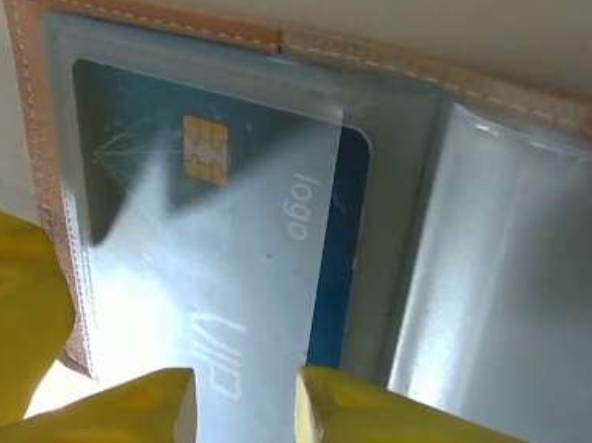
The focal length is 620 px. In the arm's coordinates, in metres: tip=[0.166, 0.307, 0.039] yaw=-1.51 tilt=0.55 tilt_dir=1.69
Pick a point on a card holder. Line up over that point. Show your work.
Card holder: at (528, 271)
Going straight down, the gripper lands at: (287, 347)
Gap right in the picture ≈ 0.032 m
Gap up in the picture ≈ 0.027 m
Picture right, in the arm's axes = (cos(yaw), sin(yaw)) = (cos(-1.51), sin(-1.51)) = (0.061, -0.998)
Picture up, in the arm's axes = (-sin(yaw), cos(yaw)) = (0.998, 0.061)
Move = gap right · picture right + gap up · picture up = 0.032 · (0.061, -0.998) + 0.027 · (0.998, 0.061) = (0.029, -0.030) m
Goal = tip + move = (0.166, 0.307) + (0.029, -0.030) = (0.195, 0.277) m
Length of the move = √(0.029² + (-0.030)²) = 0.042 m
Lined up before the move (within 0.02 m)? 0.042 ≥ 0.02, so no
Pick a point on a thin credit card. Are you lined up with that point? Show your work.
Thin credit card: at (226, 208)
Going straight down, the gripper lands at: (287, 347)
Gap right in the picture ≈ -0.013 m
Gap up in the picture ≈ 0.024 m
Picture right, in the arm's axes = (cos(yaw), sin(yaw)) = (cos(-1.51), sin(-1.51)) = (0.061, -0.998)
Picture up, in the arm's axes = (-sin(yaw), cos(yaw)) = (0.998, 0.061)
Move = gap right · picture right + gap up · picture up = -0.013 · (0.061, -0.998) + 0.024 · (0.998, 0.061) = (0.023, 0.014) m
Goal = tip + move = (0.166, 0.307) + (0.023, 0.014) = (0.189, 0.321) m
Length of the move = √(0.023² + 0.014²) = 0.027 m
Lined up (within 0.02 m)? 0.027 ≥ 0.02, so no
